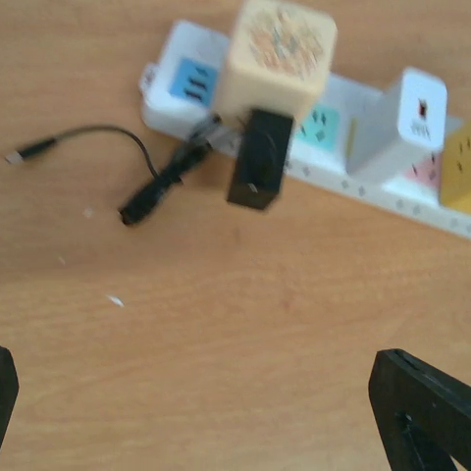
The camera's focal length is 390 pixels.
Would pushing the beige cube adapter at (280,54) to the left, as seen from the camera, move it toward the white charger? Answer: No.
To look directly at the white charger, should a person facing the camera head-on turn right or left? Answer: Left.
